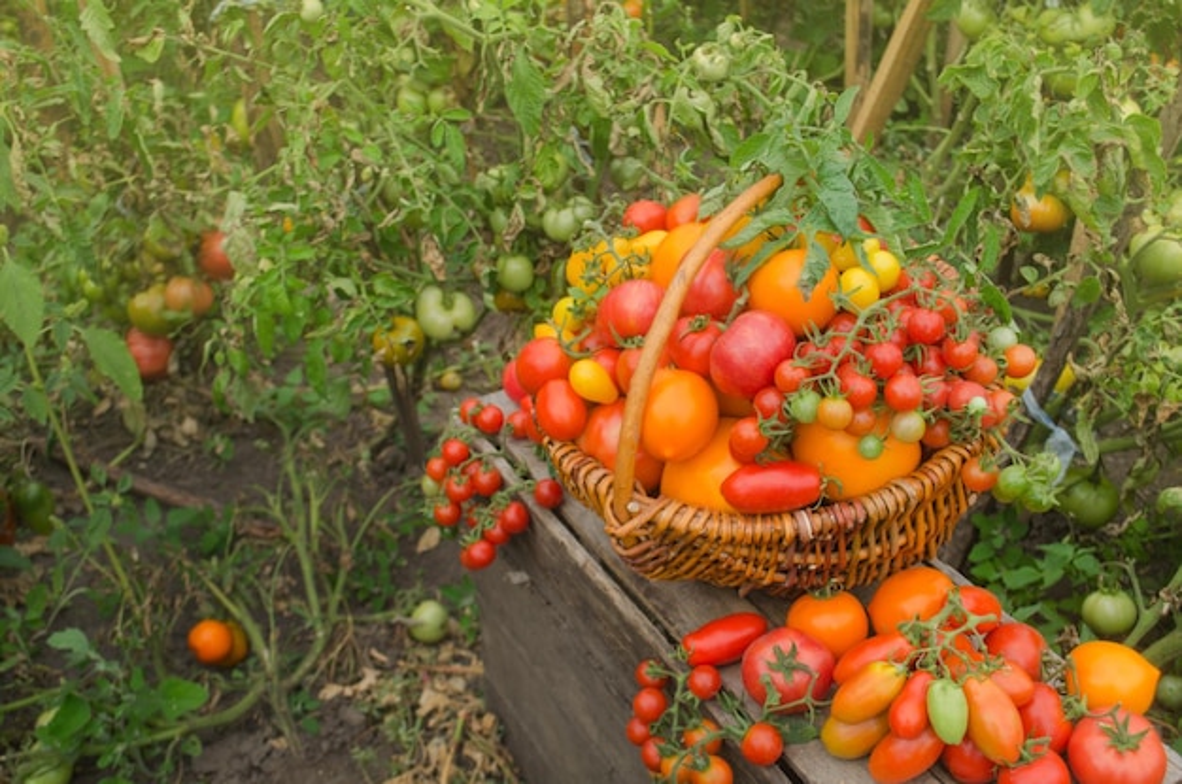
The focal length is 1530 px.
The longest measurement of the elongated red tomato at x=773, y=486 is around 7 centimeters.
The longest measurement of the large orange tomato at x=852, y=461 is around 9 centimeters.
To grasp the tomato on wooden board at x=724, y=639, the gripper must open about 4 centimeters.
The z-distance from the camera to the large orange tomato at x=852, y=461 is 112 centimeters.
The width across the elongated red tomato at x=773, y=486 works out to 3 centimeters.
